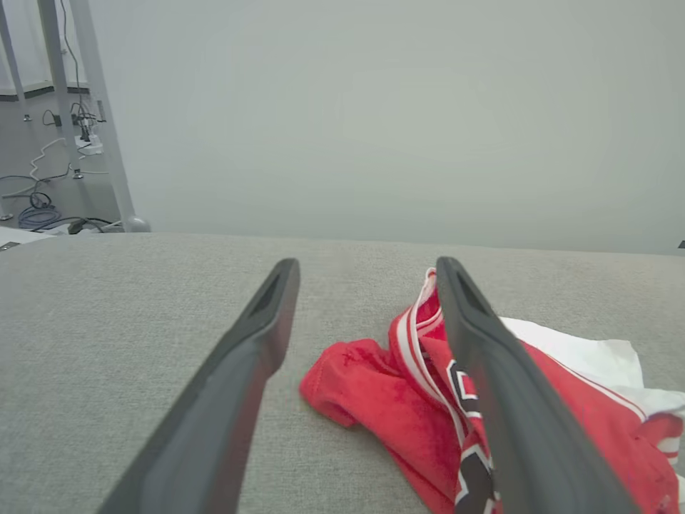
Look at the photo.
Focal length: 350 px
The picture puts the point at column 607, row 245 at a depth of 70.2 centimeters.
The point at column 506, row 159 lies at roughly 59.7 centimeters from the camera.
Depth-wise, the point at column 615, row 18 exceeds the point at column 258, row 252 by 7.2 centimeters.
